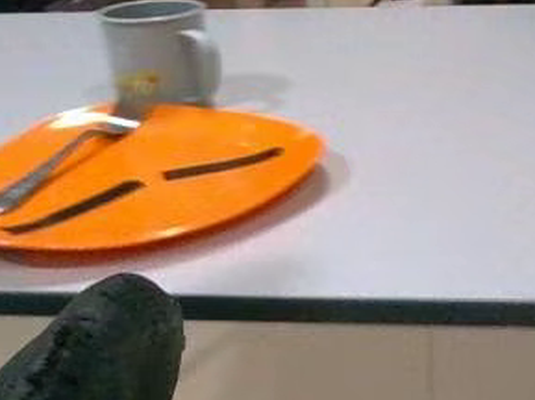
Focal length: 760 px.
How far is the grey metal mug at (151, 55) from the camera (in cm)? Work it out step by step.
Actual size ≈ 7.6 cm
Edges: (110, 63), (214, 45)
Size in the image = sqrt((214 - 110)^2 + (63 - 45)^2) = 106 px
Distance from the camera = focal length * actual size / size in the image = 760 * 7.6 / 106 = 54.5 cm
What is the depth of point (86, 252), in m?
0.378
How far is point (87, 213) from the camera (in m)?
0.405
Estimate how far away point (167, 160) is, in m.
0.462
